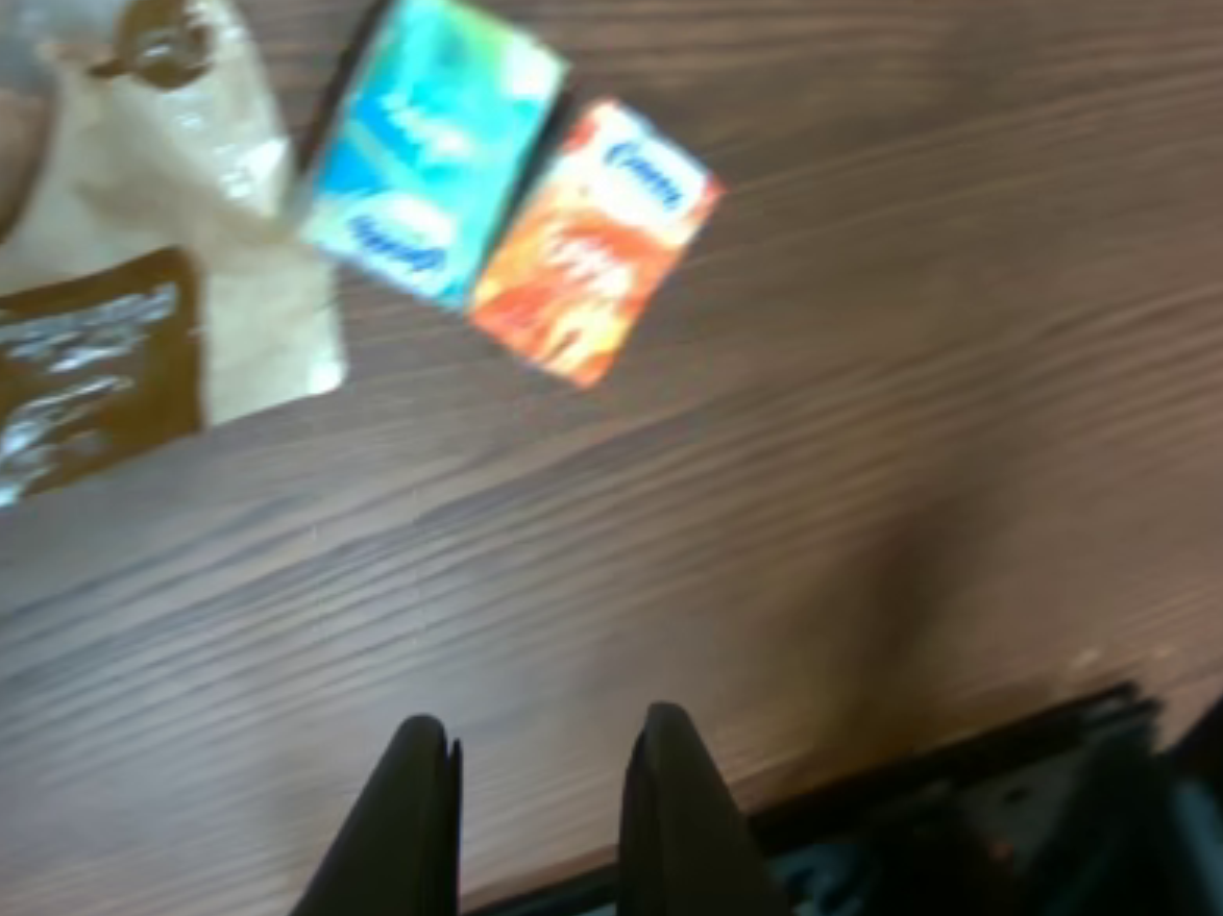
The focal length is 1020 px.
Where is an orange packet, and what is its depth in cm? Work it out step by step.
Position in the image: (620, 201)
Endpoints: (521, 356), (661, 137)
Size in the image = sqrt((661 - 521)^2 + (356 - 137)^2) = 260 px
True size ≈ 7.5 cm
Distance from the camera = focal length * true size / size in the image = 1020 * 7.5 / 260 = 29.4 cm
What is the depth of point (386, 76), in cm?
25.9
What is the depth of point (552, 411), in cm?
34.3
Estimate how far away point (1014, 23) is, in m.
0.344
